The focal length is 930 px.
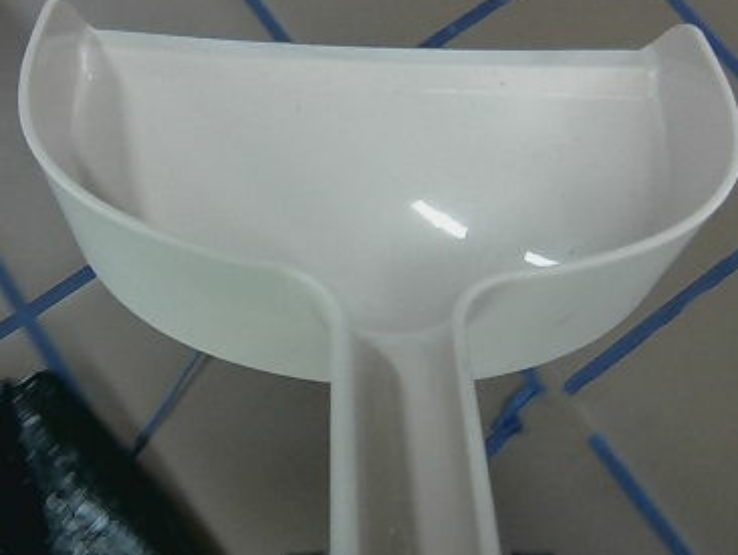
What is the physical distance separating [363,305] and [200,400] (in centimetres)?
31.2

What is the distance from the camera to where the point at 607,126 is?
30.0 cm

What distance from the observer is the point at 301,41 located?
2.120ft

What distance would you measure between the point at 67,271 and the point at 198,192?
33.3 centimetres

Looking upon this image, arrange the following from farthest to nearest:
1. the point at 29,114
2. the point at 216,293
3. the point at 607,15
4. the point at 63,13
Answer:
the point at 607,15 > the point at 63,13 > the point at 29,114 > the point at 216,293

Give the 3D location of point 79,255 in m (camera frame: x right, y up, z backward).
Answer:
(-0.186, 0.014, -0.597)

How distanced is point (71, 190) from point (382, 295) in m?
0.104

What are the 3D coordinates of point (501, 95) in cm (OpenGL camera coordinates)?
(4.3, 6.0, -30.9)

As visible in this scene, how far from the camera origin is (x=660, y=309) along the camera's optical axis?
598 mm

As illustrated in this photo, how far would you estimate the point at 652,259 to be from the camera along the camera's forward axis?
0.764 ft

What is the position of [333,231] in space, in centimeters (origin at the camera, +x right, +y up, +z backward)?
(-1.1, 1.5, -29.7)

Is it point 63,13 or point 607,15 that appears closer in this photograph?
point 63,13

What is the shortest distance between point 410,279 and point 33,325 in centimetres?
37.0

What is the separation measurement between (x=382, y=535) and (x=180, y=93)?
0.181 m

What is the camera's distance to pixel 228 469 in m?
0.560

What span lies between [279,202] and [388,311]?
0.051 m

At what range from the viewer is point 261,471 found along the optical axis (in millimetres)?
561

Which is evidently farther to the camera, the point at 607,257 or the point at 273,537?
the point at 273,537

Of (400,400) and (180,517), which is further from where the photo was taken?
(180,517)

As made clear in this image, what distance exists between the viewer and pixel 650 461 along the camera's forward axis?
1.869 feet

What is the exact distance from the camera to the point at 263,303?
213 millimetres

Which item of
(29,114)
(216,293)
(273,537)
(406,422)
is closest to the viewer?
(406,422)

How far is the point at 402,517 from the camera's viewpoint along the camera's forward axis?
0.564 feet
